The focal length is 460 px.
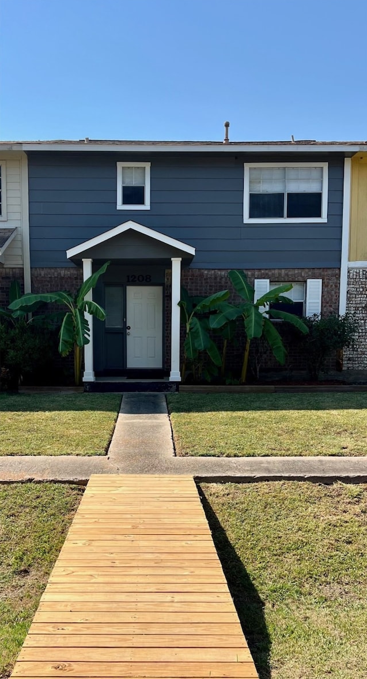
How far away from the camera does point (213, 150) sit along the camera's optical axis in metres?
11.2

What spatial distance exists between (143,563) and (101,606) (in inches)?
22.1

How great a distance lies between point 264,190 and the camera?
1182 cm

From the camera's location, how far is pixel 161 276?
39.8ft

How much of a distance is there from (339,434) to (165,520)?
377cm

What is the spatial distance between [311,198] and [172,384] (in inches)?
238

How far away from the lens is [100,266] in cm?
1198

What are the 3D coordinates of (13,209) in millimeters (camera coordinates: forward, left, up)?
(11766, 4393, 3353)

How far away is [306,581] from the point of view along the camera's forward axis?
12.4 ft

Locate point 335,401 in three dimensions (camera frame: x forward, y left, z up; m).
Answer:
(9.33, -3.11, -1.28)

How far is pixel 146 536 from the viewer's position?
392 cm

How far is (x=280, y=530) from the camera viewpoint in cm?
440

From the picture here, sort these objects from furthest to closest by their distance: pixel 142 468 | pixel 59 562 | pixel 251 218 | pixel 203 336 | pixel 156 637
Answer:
pixel 251 218
pixel 203 336
pixel 142 468
pixel 59 562
pixel 156 637

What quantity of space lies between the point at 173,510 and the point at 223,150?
9.32 m

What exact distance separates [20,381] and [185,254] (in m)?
4.92

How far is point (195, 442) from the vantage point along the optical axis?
254 inches

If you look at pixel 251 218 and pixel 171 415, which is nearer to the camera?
pixel 171 415

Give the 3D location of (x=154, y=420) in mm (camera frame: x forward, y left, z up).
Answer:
(7908, 500, -1400)

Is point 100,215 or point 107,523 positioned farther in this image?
point 100,215

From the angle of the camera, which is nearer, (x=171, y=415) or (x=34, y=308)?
(x=171, y=415)

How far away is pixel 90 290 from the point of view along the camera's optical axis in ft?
33.8

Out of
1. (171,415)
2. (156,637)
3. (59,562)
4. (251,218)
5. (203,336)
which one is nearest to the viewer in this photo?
(156,637)

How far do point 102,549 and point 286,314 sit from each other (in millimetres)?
7808
